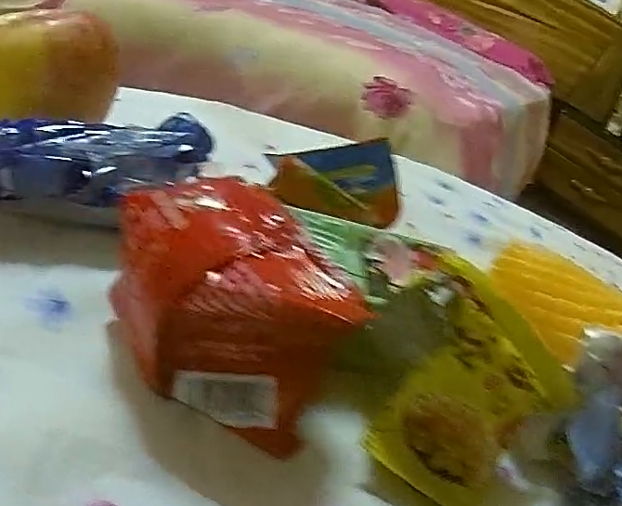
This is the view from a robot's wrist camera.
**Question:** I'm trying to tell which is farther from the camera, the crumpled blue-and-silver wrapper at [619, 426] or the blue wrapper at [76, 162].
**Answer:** blue wrapper

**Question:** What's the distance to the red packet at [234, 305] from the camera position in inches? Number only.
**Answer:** 5.7

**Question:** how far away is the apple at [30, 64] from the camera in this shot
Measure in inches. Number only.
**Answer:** 9.0

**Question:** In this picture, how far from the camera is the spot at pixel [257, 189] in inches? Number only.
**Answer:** 7.0

